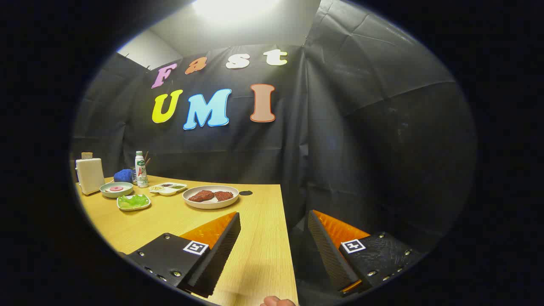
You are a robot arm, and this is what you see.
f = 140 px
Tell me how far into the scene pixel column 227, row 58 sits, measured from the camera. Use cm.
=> 61.8 cm.
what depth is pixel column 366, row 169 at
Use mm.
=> 478 mm.
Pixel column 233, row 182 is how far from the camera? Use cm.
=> 68.3 cm.
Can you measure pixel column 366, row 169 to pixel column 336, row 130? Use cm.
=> 23.4 cm.
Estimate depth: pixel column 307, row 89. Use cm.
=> 56.4 cm.
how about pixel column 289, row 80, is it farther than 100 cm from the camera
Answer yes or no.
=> No.
